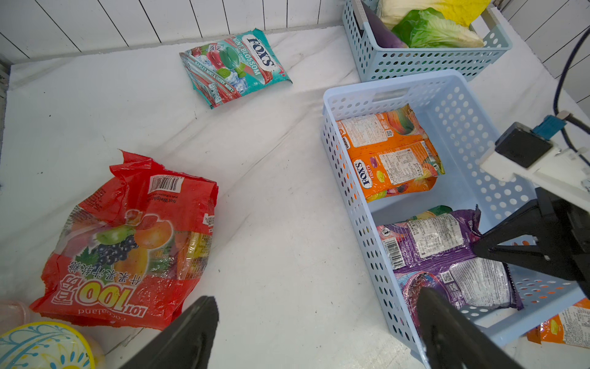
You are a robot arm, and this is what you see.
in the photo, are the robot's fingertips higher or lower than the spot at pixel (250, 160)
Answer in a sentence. In the photo, the robot's fingertips appear lower than the spot at pixel (250, 160).
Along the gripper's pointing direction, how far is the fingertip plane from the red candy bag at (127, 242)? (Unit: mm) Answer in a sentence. The forward offset of the red candy bag at (127, 242) from the gripper's fingertips along the gripper's pointing direction is 104 mm.
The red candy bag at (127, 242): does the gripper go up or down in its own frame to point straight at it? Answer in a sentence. For pointing at the red candy bag at (127, 242), the required vertical shift in the end effector's frame is down.
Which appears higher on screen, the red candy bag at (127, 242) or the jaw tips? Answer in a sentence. In the image, the red candy bag at (127, 242) appears higher than the jaw tips.
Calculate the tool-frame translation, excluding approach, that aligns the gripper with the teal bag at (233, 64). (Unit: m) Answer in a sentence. The in-plane displacement from the gripper axis to the teal bag at (233, 64) amounts to 0.124 m to the left and 0.102 m up.
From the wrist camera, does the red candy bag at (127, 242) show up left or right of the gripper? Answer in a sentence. Relative to the end effector, the red candy bag at (127, 242) falls on the left.
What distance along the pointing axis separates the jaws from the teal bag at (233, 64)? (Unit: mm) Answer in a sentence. Measured along the approach axis, the fingertips are short of the teal bag at (233, 64) by 346 mm.
